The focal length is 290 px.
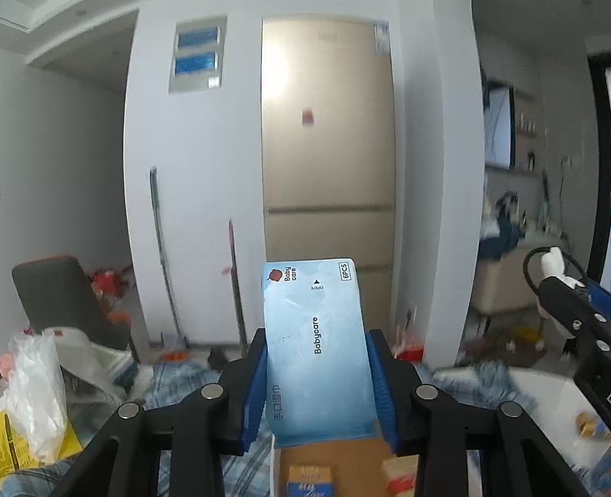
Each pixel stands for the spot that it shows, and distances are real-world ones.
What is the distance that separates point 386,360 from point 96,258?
3495 millimetres

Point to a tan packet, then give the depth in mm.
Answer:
[402, 476], 257 mm

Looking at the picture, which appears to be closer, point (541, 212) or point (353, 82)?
point (353, 82)

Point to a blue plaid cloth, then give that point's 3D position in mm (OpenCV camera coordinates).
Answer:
[244,486], at (-82, 299, 270)

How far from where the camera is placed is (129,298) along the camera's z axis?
255.0cm

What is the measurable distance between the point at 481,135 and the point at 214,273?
163.1 cm

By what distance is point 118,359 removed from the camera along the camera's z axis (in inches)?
18.16

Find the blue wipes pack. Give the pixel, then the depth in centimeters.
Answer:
[317,349], 10.3 centimeters

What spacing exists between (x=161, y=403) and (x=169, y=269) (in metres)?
1.416

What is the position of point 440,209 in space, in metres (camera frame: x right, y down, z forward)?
(0.616, -0.184, 1.222)

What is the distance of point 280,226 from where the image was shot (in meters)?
1.112

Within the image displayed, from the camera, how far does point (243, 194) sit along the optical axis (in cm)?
156.6

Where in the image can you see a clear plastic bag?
[35, 396]

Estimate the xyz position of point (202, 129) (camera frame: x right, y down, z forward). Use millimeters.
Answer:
(-584, -668, 1463)

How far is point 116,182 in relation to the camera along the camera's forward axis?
2.953 metres

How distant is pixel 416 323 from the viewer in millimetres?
1501

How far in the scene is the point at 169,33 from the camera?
1279mm

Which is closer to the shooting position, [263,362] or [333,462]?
[263,362]

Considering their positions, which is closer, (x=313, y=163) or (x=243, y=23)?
(x=313, y=163)

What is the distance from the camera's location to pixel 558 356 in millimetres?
1347

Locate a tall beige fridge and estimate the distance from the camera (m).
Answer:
[327,142], 1.039 m

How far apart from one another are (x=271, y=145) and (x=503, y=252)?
1205mm
